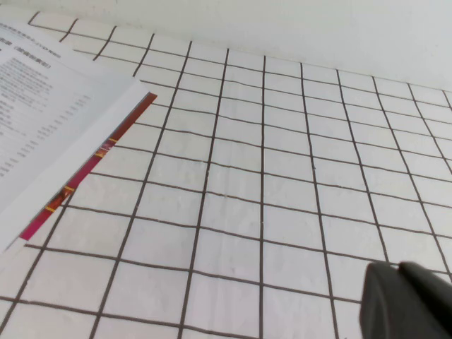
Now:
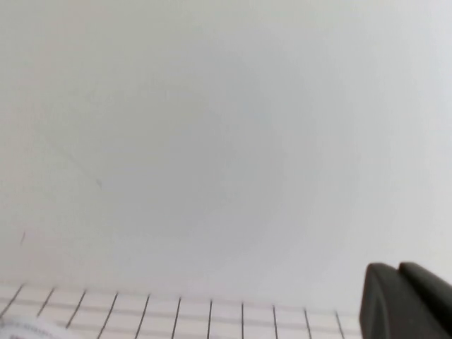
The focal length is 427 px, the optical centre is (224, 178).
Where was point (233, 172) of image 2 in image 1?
out of view
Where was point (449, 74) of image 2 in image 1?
out of view
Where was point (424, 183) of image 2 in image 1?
out of view
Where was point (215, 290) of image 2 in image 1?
[234, 34]
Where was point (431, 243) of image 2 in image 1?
out of view
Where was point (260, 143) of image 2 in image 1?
out of view
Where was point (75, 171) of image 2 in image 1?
out of view
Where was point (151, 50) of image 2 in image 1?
out of view
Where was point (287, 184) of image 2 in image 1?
out of view
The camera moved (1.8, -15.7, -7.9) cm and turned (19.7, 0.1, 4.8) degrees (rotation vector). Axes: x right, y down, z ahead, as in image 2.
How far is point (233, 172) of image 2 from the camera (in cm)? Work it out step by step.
In image 1: out of view, so can't triangulate
Depth ≈ 57.2 cm
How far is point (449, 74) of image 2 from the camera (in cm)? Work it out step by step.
In image 1: out of view, so can't triangulate
Depth ≈ 51.5 cm
